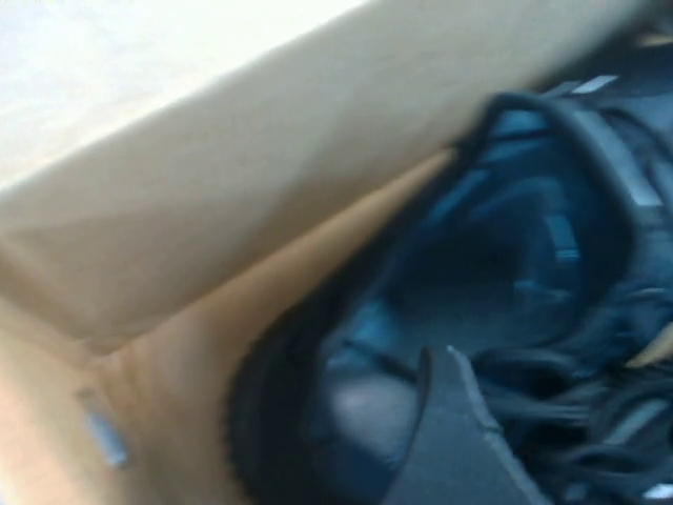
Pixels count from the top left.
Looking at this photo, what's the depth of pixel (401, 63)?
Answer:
19.1 centimetres
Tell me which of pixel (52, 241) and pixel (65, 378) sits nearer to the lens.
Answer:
pixel (52, 241)
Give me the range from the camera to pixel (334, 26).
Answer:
15.4 centimetres
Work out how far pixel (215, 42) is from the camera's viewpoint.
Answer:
15.0 centimetres
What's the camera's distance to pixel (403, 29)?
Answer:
17.5 centimetres
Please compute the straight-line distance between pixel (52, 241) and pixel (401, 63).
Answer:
11.0 centimetres
